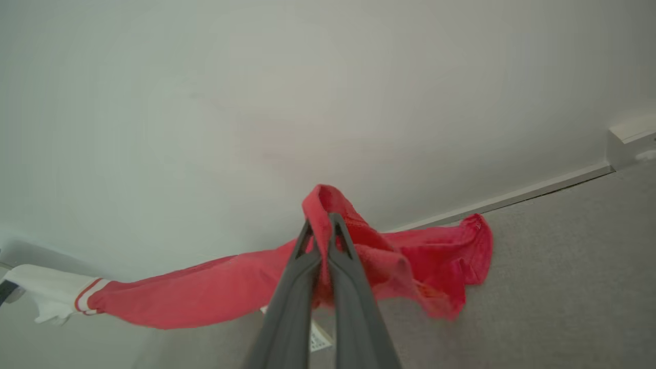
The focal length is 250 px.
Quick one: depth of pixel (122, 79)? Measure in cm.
Close to 41.2 cm.

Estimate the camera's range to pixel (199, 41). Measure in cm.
Pixel (199, 41) sits about 35.2 cm away.

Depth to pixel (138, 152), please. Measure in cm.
Somewhere near 52.0 cm.

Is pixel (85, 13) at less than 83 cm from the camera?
yes

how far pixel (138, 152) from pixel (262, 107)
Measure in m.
Around 0.310 m.

